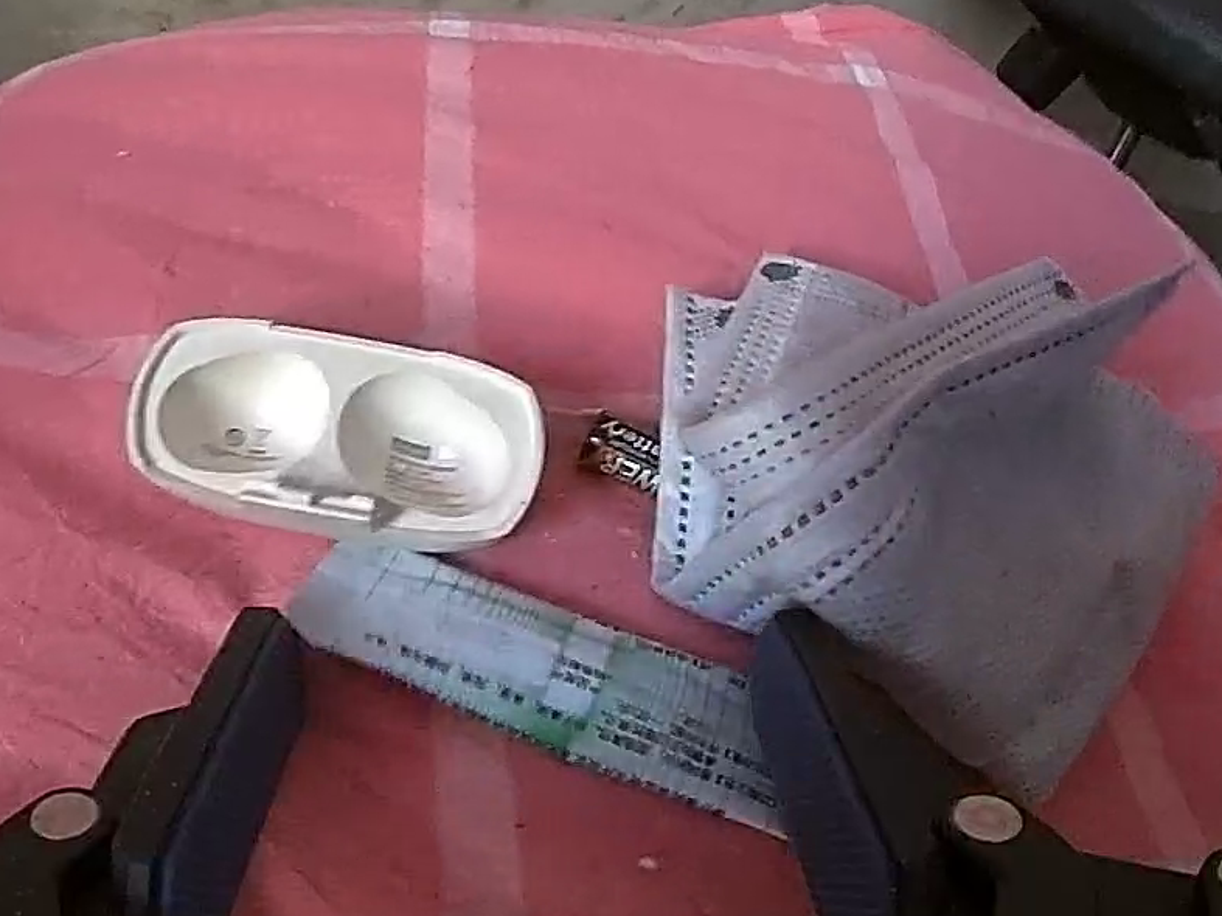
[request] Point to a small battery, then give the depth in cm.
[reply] x=620, y=454, 14.3 centimetres
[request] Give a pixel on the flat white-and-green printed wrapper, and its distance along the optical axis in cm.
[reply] x=564, y=693, 11.5 centimetres
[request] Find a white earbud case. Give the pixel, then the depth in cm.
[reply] x=329, y=438, 13.1 centimetres
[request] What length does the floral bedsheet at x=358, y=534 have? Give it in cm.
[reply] no floral bedsheet visible
